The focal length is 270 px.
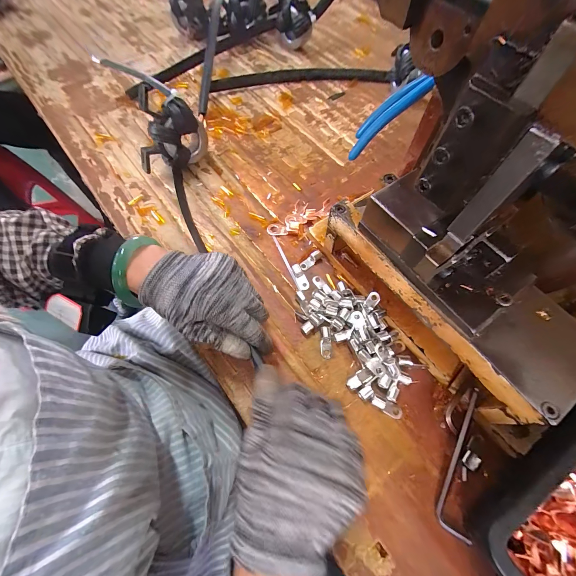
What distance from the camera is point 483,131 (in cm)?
12.3

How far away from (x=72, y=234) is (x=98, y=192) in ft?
0.541

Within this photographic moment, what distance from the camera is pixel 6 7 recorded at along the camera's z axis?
0.641m

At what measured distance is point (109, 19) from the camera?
659 mm

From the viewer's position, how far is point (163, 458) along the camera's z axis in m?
0.294

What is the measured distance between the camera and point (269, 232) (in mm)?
363

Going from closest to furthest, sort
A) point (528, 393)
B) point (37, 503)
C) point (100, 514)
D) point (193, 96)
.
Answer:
point (37, 503)
point (100, 514)
point (528, 393)
point (193, 96)

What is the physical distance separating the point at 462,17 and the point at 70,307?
369mm

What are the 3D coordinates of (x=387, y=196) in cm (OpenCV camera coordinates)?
(8.1, -7.5, 22.1)

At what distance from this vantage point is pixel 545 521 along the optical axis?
0.203m

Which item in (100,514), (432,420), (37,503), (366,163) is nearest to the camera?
(37,503)

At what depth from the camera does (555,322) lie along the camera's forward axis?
21.5cm

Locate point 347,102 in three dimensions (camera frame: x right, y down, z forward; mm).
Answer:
(107, -331, 480)

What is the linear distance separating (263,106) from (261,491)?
0.550 meters

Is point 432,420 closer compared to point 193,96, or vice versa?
point 432,420

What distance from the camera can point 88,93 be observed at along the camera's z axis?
0.499 metres

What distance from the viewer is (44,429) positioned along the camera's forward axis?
155mm

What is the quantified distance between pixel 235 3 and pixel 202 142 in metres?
0.385

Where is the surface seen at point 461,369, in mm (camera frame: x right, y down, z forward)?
(170, 80, 262)

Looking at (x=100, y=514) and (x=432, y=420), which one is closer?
(x=100, y=514)

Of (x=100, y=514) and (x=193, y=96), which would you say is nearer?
(x=100, y=514)

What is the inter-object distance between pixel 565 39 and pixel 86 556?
320 millimetres

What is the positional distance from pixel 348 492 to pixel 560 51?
233mm
